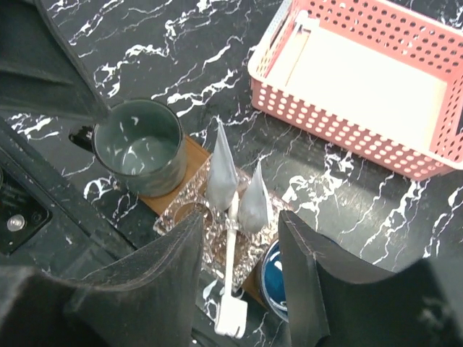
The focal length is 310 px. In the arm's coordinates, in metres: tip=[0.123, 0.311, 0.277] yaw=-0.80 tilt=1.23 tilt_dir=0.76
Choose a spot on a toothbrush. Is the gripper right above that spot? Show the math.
Toothbrush: at (231, 264)
Where the gripper would land: (227, 252)
Error right in the picture: about 0.004 m
Error up in the picture: about -0.011 m
Picture right, in the arm's axes = (cos(yaw), sin(yaw)) = (cos(-0.80), sin(-0.80)) = (0.697, -0.717)
Picture up, in the arm's axes = (-sin(yaw), cos(yaw)) = (0.717, 0.697)
Move = error right * picture right + error up * picture up = 0.004 * (0.697, -0.717) + (-0.011) * (0.717, 0.697) = (-0.005, -0.011) m
Target = tip + move = (0.123, 0.311) + (-0.005, -0.011) = (0.118, 0.300) m
Length of the move = sqrt((-0.005)^2 + (-0.011)^2) = 0.012 m
Lined up (within 0.02 m)? 0.012 < 0.02, so yes
